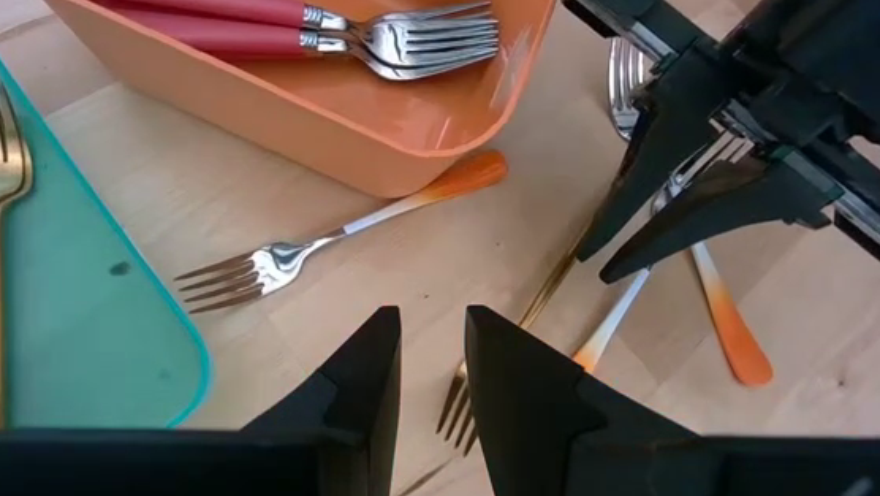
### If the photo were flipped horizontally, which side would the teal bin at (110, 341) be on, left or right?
right

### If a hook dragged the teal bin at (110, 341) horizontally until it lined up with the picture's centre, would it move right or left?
right

